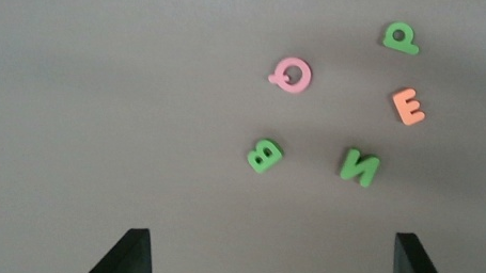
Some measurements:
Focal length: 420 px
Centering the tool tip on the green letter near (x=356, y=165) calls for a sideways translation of 6.4 cm to the right.
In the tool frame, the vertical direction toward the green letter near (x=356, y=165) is down.
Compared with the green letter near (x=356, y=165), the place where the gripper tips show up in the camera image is lower.
